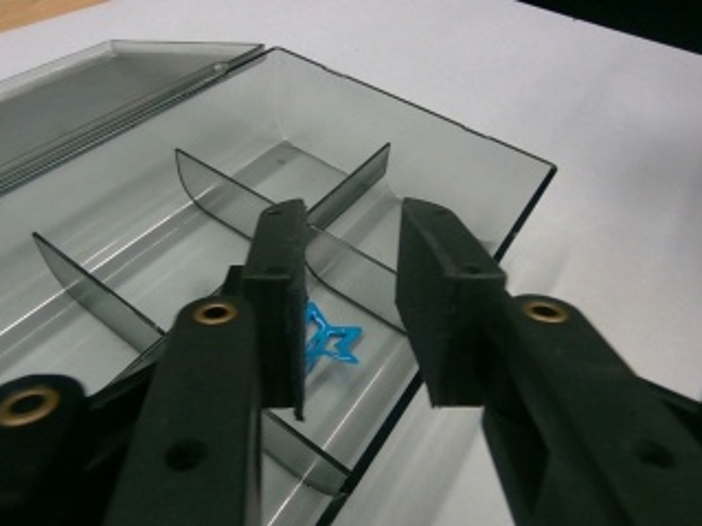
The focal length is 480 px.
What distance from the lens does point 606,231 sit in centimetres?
21.6

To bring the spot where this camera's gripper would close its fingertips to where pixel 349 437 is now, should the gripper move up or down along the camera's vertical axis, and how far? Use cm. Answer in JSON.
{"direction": "down", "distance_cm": 4.9}

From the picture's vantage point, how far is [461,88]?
11.40 inches

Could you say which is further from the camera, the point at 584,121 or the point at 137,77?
the point at 584,121

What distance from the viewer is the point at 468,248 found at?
0.09 m

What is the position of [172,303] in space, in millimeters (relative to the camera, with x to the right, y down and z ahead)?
(-62, 14, 161)

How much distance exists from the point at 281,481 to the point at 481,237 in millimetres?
124

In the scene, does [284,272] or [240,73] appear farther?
[240,73]

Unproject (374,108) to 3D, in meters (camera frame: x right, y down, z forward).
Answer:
(0.009, -0.061, 0.189)

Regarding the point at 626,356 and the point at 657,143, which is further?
the point at 657,143

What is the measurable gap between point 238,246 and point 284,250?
0.10m

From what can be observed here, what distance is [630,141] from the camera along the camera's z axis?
270 mm

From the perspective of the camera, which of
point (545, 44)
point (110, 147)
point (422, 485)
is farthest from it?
point (545, 44)

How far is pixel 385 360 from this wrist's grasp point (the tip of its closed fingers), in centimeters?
5.4

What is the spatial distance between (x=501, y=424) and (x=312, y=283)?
10.3cm

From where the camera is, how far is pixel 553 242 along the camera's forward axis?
20.7 centimetres

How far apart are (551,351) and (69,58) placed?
0.30 metres

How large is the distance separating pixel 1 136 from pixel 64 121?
28mm

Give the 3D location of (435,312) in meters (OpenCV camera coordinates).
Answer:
(0.016, 0.009, 0.091)

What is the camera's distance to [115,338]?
149 mm

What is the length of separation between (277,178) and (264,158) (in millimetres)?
15

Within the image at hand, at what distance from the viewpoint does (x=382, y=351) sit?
0.521 feet

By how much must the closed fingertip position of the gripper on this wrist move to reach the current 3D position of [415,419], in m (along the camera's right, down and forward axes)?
(0.017, 0.046, 0.034)

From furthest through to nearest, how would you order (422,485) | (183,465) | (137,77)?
(137,77) → (422,485) → (183,465)

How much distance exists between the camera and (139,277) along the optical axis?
0.546 ft

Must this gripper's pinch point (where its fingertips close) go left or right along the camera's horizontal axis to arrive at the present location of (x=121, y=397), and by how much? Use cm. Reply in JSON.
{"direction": "left", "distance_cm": 3.6}

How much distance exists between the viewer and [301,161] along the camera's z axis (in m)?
0.22
